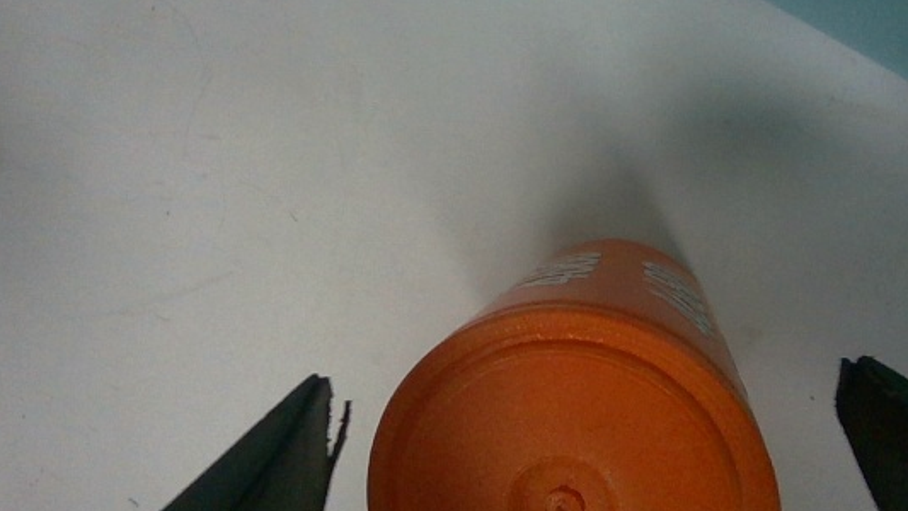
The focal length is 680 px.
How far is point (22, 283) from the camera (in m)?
0.185
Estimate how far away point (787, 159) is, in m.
0.145
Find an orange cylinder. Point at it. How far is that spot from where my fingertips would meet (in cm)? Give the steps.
Where the fingertips would meet: pixel (557, 382), depth ≈ 10.0 cm
Orange cylinder: pixel (573, 476), depth ≈ 7.4 cm
Forward = object depth - fingertip depth = 7.4 - 10.0 = -2.6 cm
Right of the fingertips ≈ 0.0 cm
Down from the fingertips ≈ 0.4 cm
Total distance = √(forward² + right² + down²) = √((-2.6)² + 0.0² + 0.4²) = 2.6 cm
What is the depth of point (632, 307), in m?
0.080
